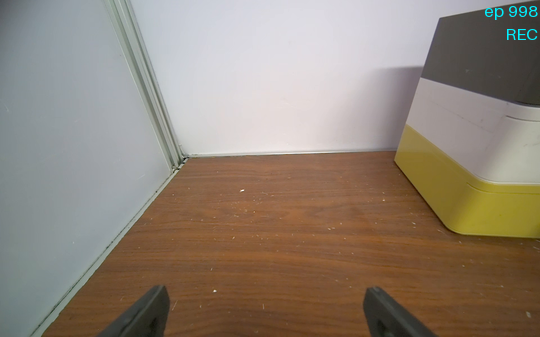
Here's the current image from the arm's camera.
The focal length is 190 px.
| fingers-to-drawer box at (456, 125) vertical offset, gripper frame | 4.2 cm up |
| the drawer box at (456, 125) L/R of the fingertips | Right |
